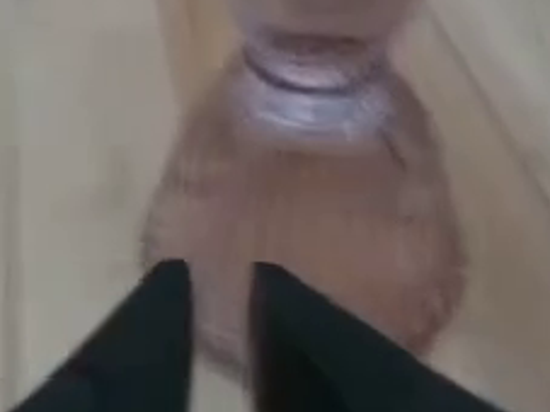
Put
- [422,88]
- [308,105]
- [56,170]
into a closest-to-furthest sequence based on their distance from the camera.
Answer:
[308,105] < [56,170] < [422,88]

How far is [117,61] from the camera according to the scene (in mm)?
215

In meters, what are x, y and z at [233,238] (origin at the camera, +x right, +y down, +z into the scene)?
(-0.008, 0.006, 0.148)

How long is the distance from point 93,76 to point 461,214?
0.102m

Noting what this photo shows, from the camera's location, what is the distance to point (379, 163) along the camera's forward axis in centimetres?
14.0

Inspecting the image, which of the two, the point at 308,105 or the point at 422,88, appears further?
the point at 422,88

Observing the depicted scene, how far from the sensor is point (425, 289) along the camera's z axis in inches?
6.42

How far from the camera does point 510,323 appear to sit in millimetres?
169

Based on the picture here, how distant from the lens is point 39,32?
222mm

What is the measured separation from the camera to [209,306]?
0.519 ft

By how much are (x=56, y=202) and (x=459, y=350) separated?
0.094 meters

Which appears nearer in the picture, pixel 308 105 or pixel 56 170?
pixel 308 105

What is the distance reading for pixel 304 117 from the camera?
130 millimetres

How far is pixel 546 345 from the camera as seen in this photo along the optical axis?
0.546ft

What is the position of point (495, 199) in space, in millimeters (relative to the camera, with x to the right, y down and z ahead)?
(49, -2, 189)

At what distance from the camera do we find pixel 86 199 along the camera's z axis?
185 millimetres

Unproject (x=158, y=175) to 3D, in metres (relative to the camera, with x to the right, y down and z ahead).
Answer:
(-0.029, -0.007, 0.190)

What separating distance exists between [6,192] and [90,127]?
0.028 m

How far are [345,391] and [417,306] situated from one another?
9.4 cm

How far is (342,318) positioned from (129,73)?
0.142m

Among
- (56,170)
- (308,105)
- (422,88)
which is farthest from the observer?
(422,88)
